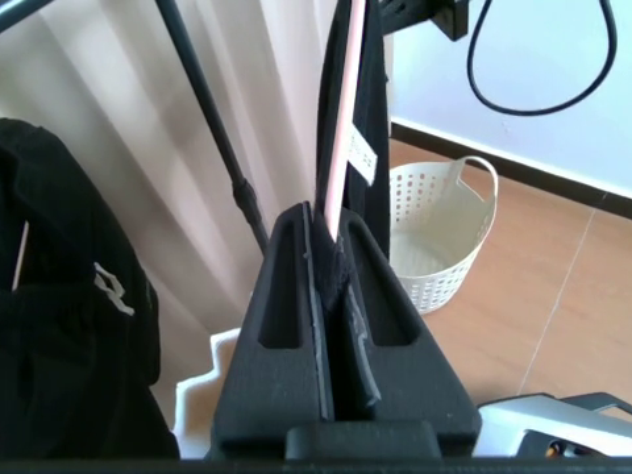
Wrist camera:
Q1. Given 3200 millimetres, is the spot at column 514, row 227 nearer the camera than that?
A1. Yep.

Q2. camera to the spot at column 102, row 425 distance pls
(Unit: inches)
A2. 17

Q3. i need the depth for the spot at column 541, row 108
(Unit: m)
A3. 1.34

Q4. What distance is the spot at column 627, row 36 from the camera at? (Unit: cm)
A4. 107

